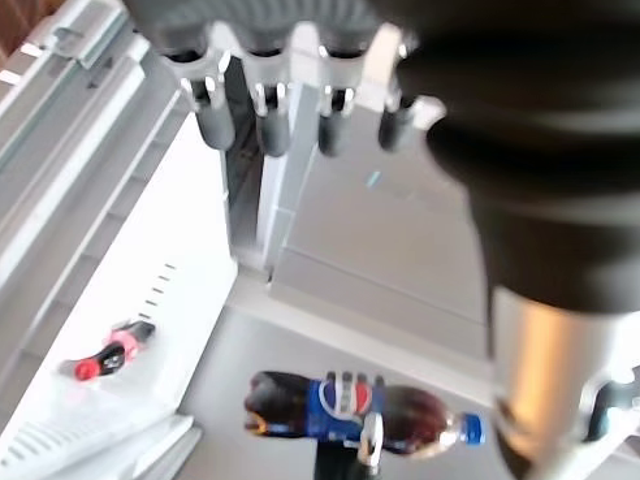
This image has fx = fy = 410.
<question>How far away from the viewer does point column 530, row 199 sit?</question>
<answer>approx. 6.2 cm</answer>
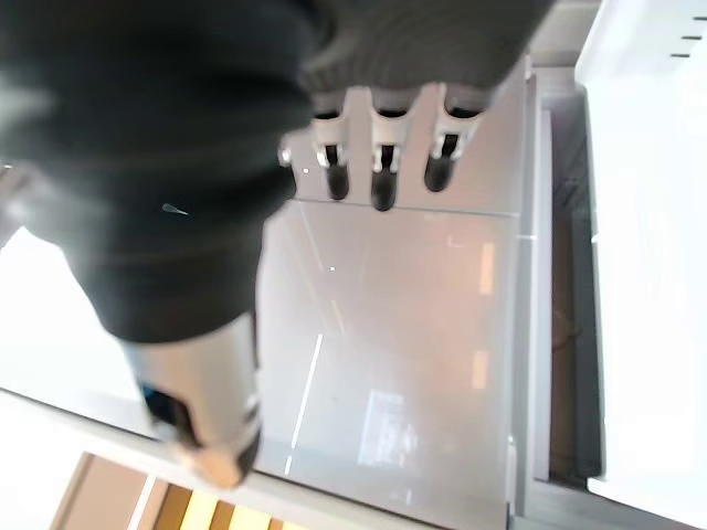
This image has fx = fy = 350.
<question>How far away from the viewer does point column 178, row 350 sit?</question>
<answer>approx. 6.8 cm</answer>
